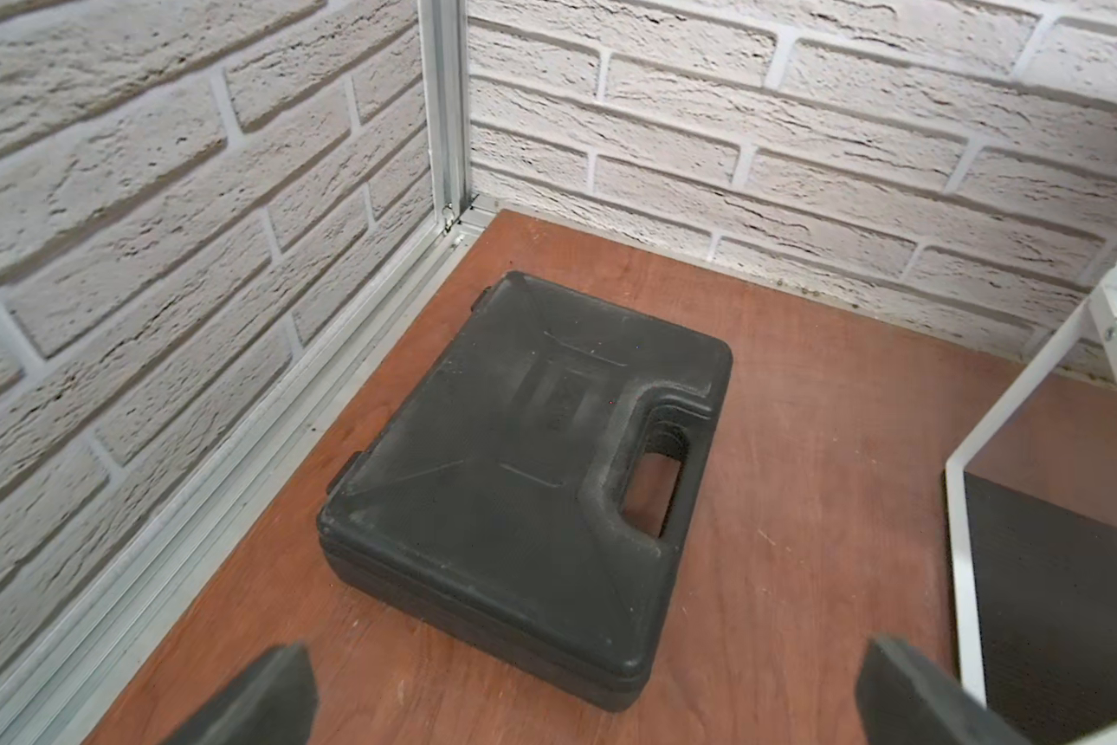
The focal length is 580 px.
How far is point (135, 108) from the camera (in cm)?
29.1
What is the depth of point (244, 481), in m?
0.394
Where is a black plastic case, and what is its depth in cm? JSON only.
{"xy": [473, 524], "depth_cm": 30.6}
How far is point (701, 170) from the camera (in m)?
0.568
